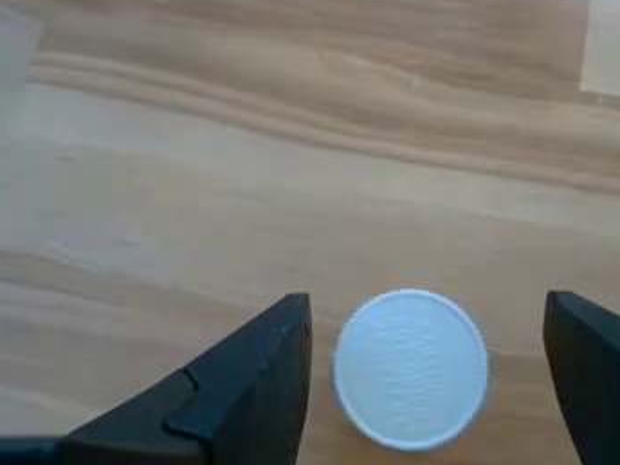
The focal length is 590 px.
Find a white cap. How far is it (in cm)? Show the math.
Pixel: (410, 361)
Opposite edges: (354, 314), (466, 426)
Size in pixels = √((466 − 354)² + (426 − 314)²) = 158 px
Physical size ≈ 2.7 cm
Distance = focal length × physical size ÷ size in pixels = 590 × 2.7 ÷ 158 = 10.1 cm
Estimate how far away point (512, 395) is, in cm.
16.4
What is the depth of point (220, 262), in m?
0.17
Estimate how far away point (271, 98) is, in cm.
18.6
